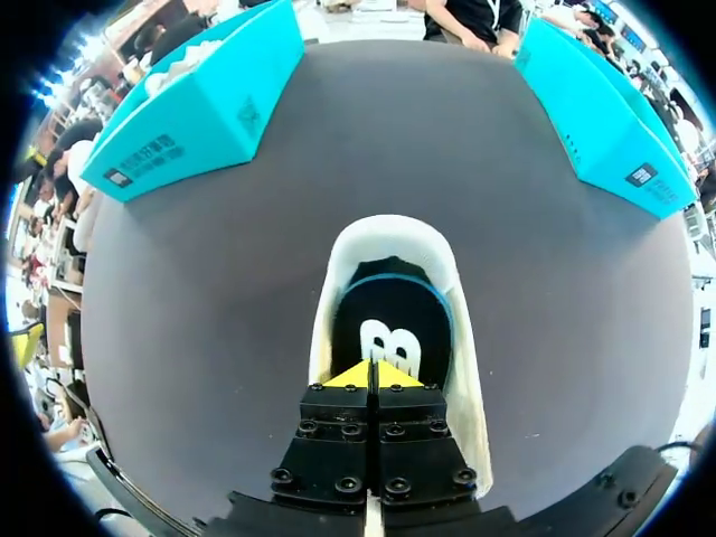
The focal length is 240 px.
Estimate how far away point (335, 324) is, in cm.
10.5
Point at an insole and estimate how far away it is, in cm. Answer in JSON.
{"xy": [392, 318], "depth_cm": 9.9}
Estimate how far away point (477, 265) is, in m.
0.191
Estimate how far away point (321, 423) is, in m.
0.067
